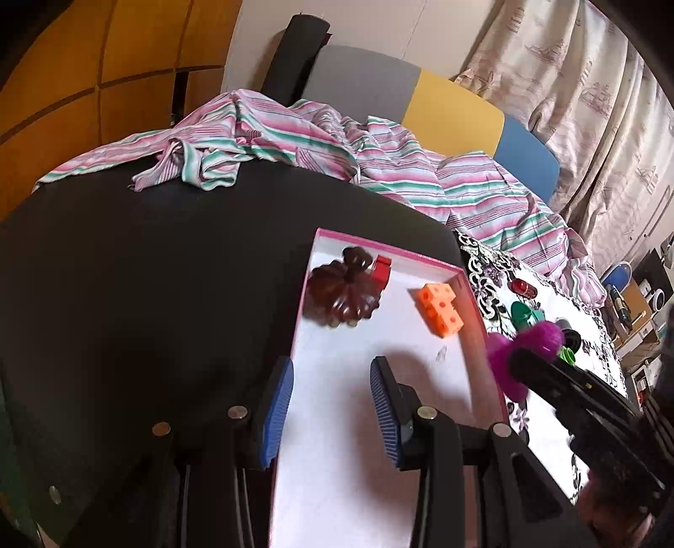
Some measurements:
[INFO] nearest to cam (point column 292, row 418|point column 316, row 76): Point column 292, row 418.
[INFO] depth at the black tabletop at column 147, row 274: 8.3 in.
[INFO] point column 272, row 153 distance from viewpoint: 16.6 in.
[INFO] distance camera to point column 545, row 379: 4.0 in.
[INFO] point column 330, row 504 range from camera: 5.1 in.
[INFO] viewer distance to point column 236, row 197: 12.9 in.
